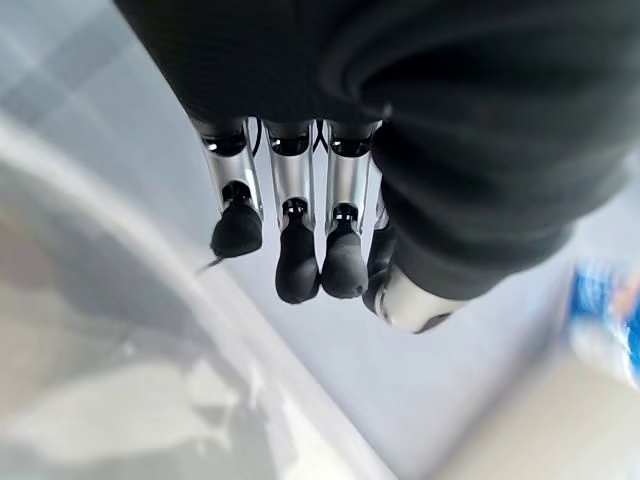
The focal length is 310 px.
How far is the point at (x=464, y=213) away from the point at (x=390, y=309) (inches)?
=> 2.4 in.
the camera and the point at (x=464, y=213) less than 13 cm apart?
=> Yes.
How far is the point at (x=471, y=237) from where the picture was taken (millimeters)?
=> 70 mm.
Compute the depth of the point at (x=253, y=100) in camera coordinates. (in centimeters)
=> 6.9 cm.
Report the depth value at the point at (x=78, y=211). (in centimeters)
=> 24.9 cm.
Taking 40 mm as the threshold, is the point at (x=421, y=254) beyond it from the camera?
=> Yes.
